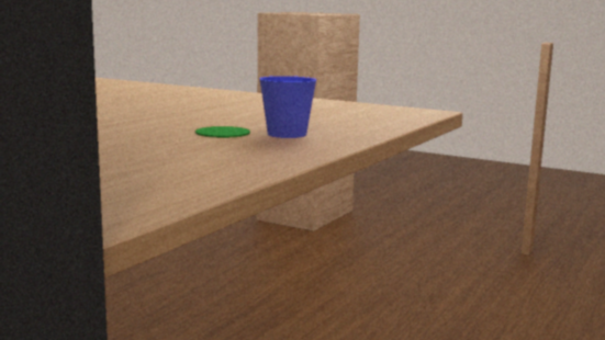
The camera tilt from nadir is 77°.
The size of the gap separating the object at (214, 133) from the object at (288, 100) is 1.0 inches.
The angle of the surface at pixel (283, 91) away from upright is 9°.
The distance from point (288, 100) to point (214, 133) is 5.1 inches.
